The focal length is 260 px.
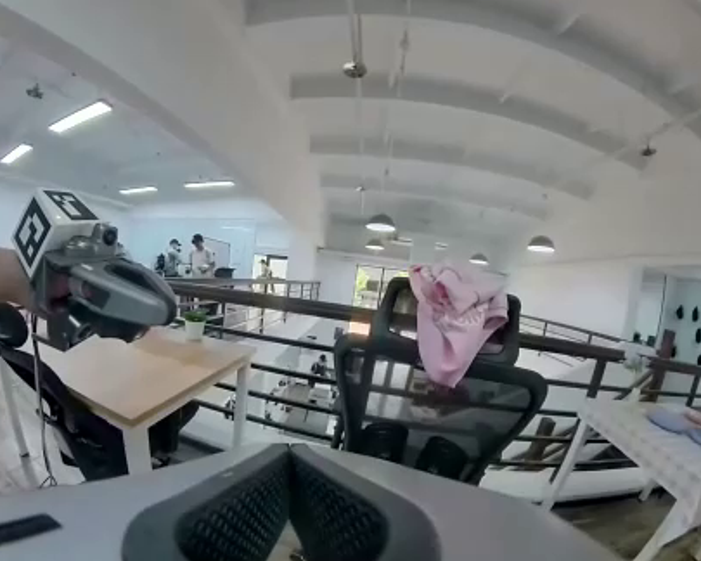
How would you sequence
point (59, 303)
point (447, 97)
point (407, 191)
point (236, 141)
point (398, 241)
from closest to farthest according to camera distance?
point (59, 303) → point (236, 141) → point (447, 97) → point (407, 191) → point (398, 241)

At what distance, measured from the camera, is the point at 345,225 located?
6.950 m

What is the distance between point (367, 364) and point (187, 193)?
613.1 centimetres

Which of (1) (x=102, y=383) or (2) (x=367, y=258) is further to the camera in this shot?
(2) (x=367, y=258)

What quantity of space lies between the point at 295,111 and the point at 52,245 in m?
4.515

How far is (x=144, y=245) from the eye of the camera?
5058 mm

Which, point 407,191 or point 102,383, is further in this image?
point 407,191

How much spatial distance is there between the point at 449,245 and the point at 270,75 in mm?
5611

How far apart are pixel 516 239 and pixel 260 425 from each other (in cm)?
723.8

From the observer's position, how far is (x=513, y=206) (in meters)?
5.817

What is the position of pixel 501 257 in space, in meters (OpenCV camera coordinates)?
(3.935, -0.672, 6.698)

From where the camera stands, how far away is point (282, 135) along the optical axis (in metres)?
3.649

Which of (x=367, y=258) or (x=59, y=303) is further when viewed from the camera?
(x=367, y=258)

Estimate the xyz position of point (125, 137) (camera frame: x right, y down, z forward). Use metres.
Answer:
(-3.549, -2.579, 3.153)

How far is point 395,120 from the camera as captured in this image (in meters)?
4.050

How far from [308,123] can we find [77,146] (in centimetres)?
413.2

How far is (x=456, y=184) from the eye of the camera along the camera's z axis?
5619 mm

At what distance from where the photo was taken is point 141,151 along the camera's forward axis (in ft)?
11.983

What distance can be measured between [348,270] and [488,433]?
20.755ft

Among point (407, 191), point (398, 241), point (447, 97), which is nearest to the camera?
point (447, 97)

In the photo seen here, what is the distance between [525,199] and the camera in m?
5.477

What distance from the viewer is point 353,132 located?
4408mm

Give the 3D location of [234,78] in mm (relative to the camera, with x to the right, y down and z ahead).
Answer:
(-1043, -2084, 2178)
